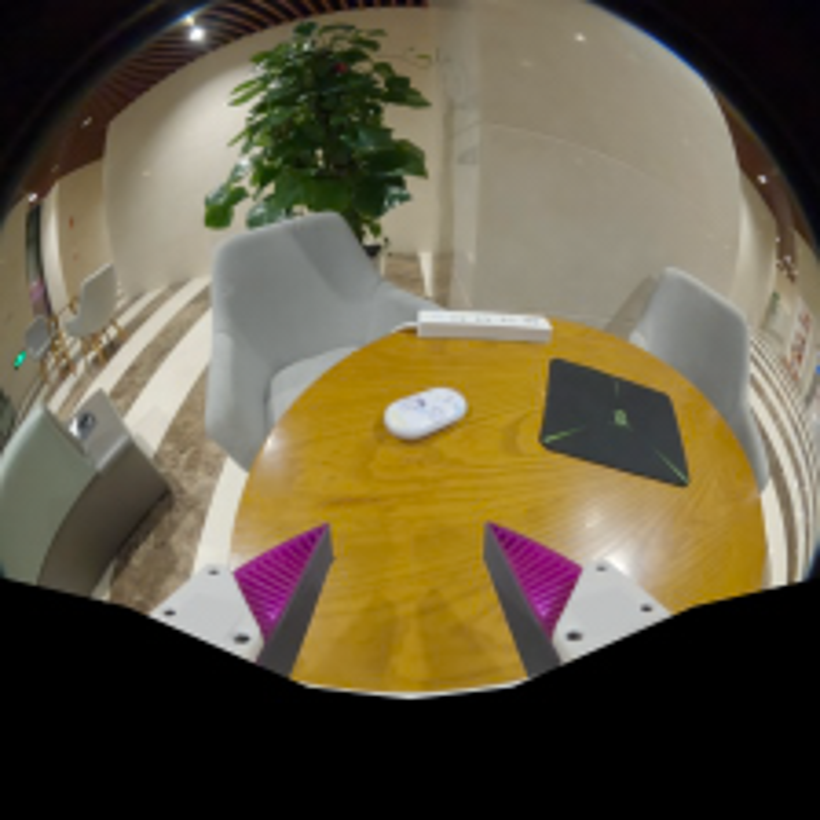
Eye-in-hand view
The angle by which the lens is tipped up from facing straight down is 46°.
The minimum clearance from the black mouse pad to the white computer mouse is 97 mm.
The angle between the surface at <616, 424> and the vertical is 89°.
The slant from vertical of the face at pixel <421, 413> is 81°.
